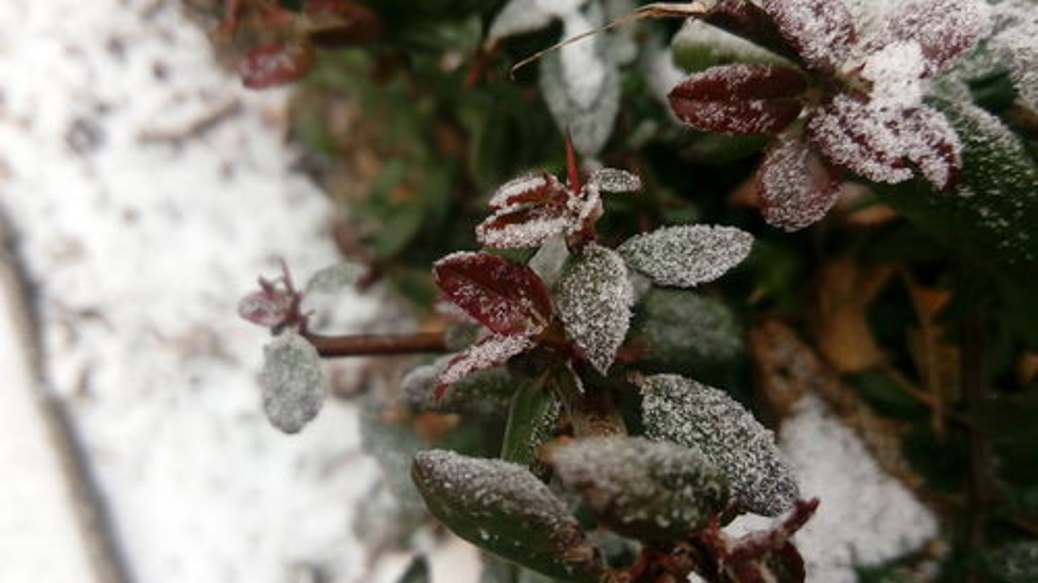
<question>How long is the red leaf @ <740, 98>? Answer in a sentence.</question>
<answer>I'd say 1.7 cm.</answer>
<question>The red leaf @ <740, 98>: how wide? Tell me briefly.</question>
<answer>Roughly 0.8 cm.</answer>
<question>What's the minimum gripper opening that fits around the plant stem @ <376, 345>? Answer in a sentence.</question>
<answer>It measures about 0.3 cm.</answer>
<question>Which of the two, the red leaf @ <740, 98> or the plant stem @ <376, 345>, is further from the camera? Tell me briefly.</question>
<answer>Probably the plant stem.</answer>
